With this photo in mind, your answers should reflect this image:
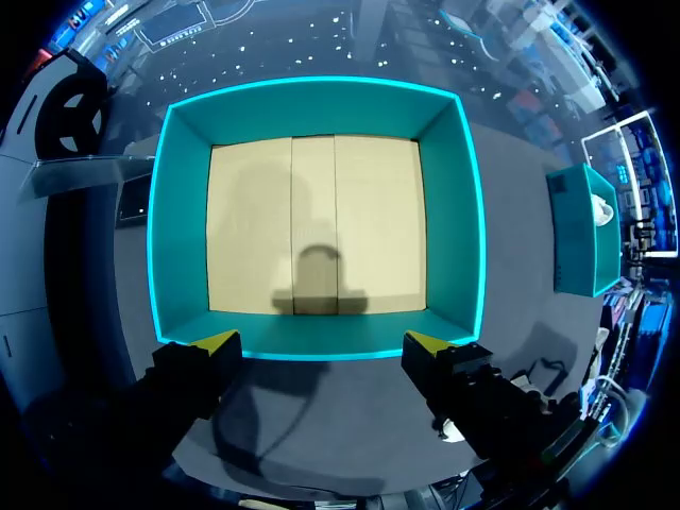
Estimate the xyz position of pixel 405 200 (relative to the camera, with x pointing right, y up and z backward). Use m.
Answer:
(0.114, 0.085, -0.333)

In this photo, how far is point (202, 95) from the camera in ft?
0.616

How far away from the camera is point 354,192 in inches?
13.00

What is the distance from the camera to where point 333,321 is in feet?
0.983

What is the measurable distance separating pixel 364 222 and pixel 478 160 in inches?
10.67

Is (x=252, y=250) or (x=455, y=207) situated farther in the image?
(x=252, y=250)

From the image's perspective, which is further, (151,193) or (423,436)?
(423,436)

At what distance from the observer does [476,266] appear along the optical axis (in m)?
0.209

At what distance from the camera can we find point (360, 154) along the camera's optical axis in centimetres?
32.8

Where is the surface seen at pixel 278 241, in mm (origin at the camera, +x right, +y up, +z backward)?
(-79, 19, -329)

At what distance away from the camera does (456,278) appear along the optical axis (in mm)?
252

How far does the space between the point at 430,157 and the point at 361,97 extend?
0.142 meters

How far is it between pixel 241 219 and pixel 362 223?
18.6cm

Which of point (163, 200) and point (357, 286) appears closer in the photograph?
point (163, 200)

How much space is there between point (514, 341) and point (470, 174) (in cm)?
40.9

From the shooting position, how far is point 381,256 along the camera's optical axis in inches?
13.15

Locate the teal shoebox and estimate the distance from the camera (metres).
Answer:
(319, 106), 0.245 metres

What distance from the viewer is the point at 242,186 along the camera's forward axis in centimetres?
32.4
